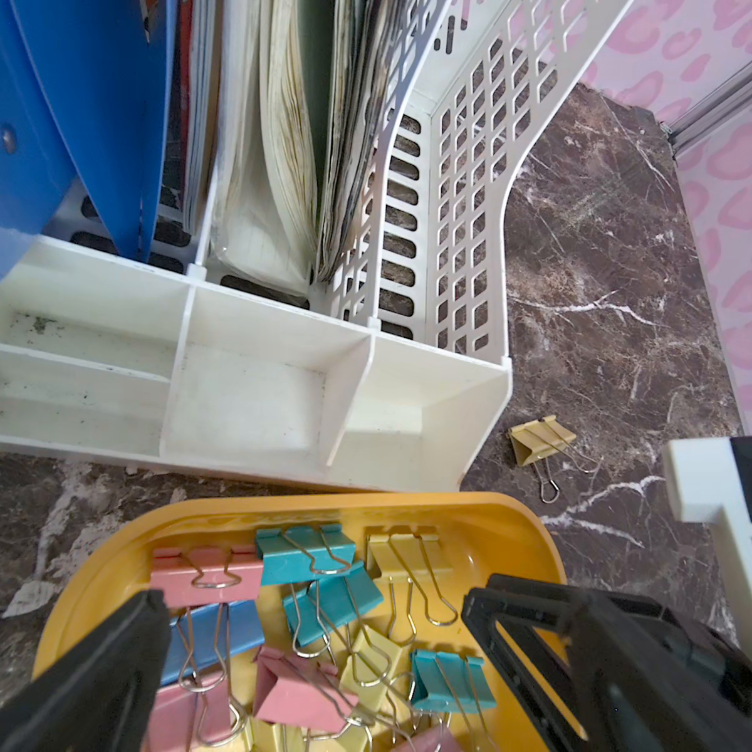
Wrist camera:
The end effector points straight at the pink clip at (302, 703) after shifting 2.9 centimeters to the left and 12.5 centimeters down.
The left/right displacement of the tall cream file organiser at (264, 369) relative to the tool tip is 5.6 centimeters to the left.
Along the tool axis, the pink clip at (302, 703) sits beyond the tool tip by 4.6 centimeters.
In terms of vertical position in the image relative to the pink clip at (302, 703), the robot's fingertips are further up.
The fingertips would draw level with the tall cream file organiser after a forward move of 14.9 centimeters.
